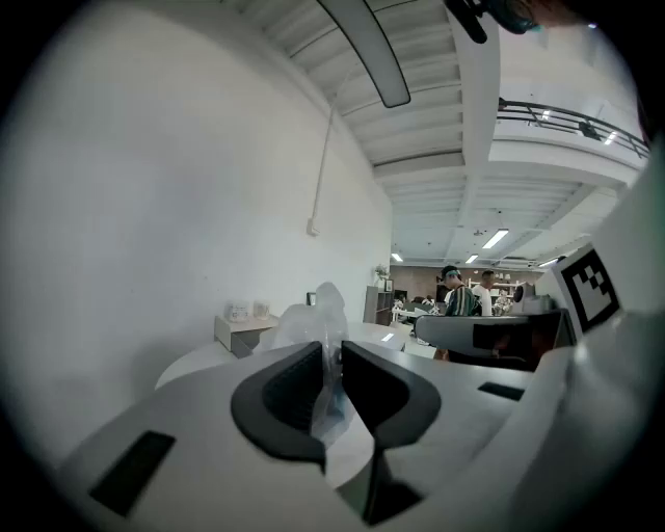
How far is pixel (282,181) from me, looking through this camera, in centimetres? Answer in a sentence.
The range from the camera to pixel (282,181) is 73.8 cm.
As seen in the photo, which lies farther from the camera: pixel (340,219) or pixel (254,268)? Answer in a sentence.
Of the two, pixel (340,219) and pixel (254,268), the farther is pixel (340,219).
In terms of depth, which comes first from the camera: pixel (251,183) or pixel (396,215)? Answer in a sentence.
Depth-wise, of pixel (251,183) and pixel (396,215), the nearer is pixel (251,183).
Measured from the camera, is pixel (298,227) farther than pixel (428,221)? Answer yes or no.
No.
Pixel (340,219) and pixel (298,227): distance, in centimetres? Answer in a sentence.
Between pixel (340,219) and pixel (298,227), the distance is 46.2 cm.
